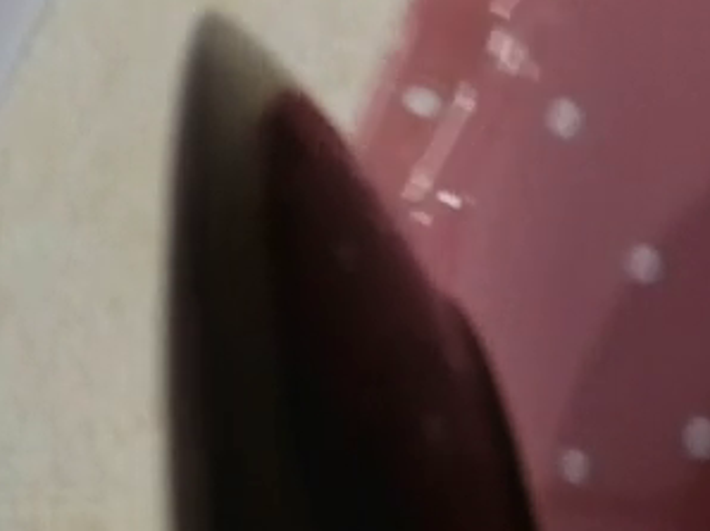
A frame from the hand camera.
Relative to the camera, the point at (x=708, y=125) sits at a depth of 17 cm.
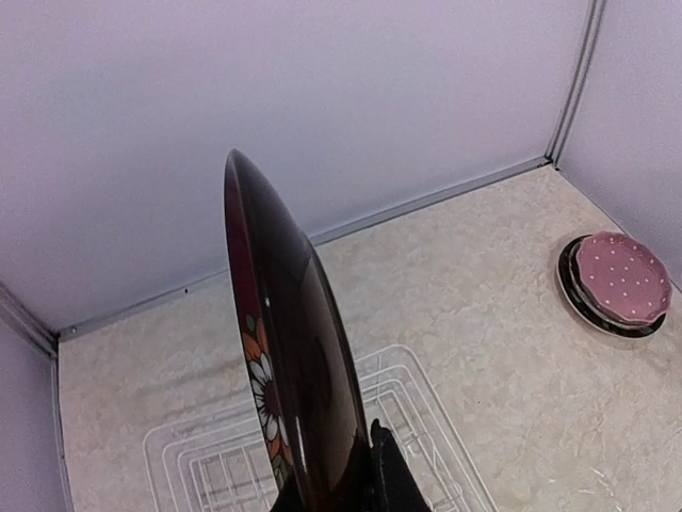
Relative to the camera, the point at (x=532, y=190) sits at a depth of 73 cm.
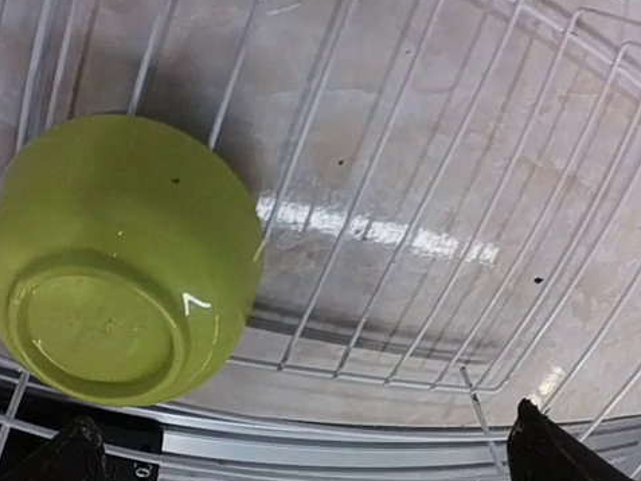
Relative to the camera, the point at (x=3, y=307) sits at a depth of 13 cm.
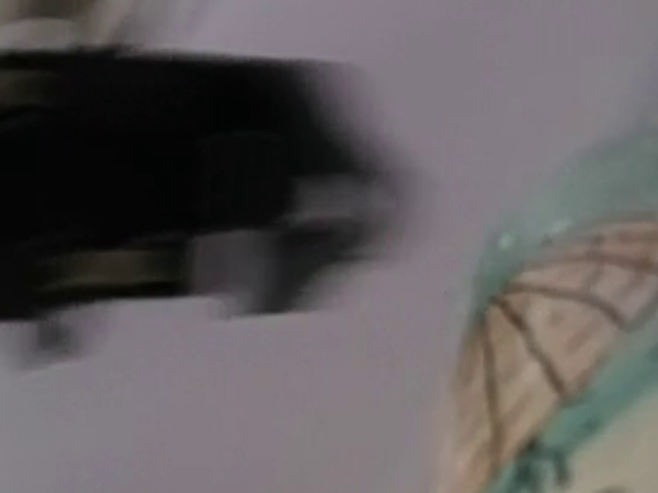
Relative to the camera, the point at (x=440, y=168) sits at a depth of 76 cm.
